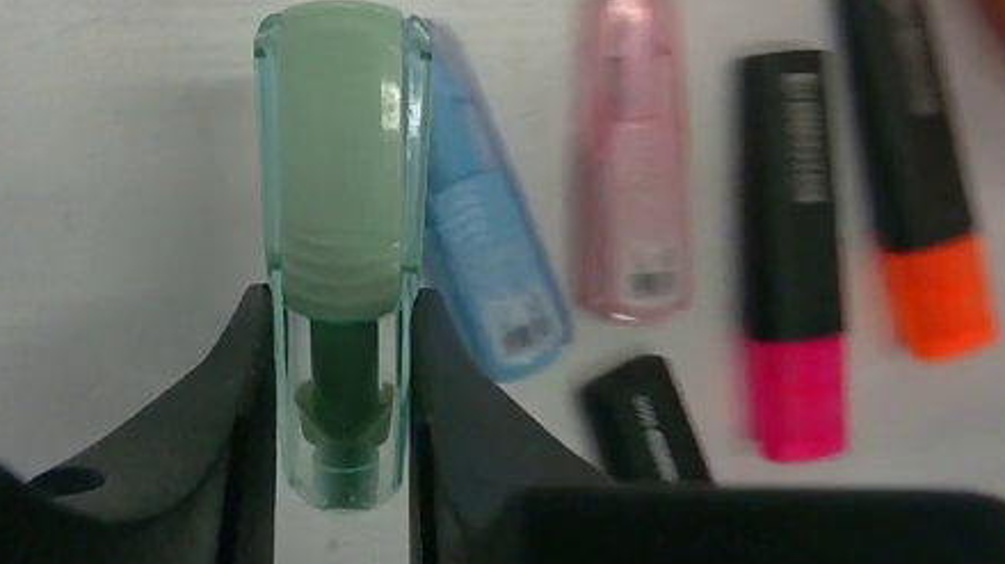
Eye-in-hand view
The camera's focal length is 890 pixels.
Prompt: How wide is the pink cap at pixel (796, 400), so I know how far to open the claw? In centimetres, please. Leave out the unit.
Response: 2.3

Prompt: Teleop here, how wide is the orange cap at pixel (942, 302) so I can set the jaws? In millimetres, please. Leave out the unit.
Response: 25

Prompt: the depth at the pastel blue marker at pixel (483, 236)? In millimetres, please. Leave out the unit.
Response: 199

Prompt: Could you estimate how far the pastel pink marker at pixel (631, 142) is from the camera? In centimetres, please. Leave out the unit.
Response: 20.9

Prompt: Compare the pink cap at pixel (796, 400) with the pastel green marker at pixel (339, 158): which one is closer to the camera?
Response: pastel green marker

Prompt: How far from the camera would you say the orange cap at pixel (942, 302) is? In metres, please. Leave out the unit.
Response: 0.236

